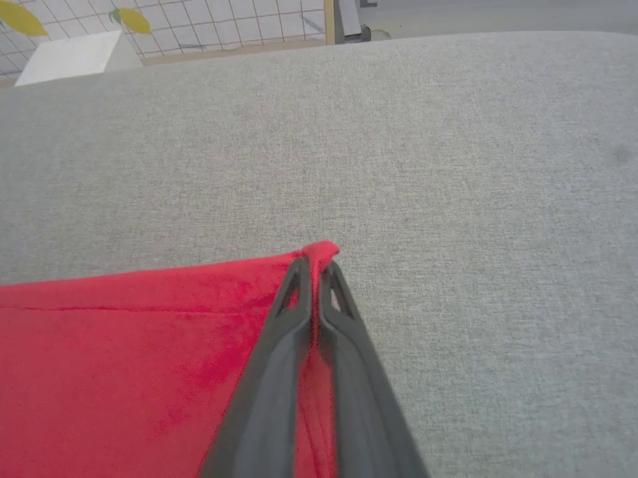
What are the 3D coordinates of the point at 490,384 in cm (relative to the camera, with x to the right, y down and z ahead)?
(7.9, 6.7, 15.3)

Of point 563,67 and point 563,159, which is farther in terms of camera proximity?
point 563,67

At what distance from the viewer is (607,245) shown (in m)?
0.183

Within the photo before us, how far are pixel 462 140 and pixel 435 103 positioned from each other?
39 mm

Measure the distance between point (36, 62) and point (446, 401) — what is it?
1.003 m

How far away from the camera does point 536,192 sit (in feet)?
0.650

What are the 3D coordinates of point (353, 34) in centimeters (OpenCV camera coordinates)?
(8.0, -46.6, 74.7)

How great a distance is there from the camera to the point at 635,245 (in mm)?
183

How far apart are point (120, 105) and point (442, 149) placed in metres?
0.252

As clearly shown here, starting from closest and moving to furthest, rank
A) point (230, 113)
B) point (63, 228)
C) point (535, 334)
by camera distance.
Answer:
point (535, 334) → point (63, 228) → point (230, 113)

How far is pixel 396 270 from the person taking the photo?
0.178 metres

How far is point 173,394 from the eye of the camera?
0.148m

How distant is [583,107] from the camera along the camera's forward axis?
0.233 meters

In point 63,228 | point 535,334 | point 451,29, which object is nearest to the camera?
point 535,334

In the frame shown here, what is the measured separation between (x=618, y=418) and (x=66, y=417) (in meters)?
0.254

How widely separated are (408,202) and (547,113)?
0.127 metres

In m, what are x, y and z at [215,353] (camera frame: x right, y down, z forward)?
(-0.047, 0.053, 0.149)

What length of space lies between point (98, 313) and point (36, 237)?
0.084 meters

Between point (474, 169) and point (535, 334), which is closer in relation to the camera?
point (535, 334)

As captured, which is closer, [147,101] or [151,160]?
[151,160]

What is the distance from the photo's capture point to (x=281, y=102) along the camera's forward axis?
247 millimetres

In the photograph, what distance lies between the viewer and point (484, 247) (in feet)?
0.599

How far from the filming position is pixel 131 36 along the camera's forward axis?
71.8cm
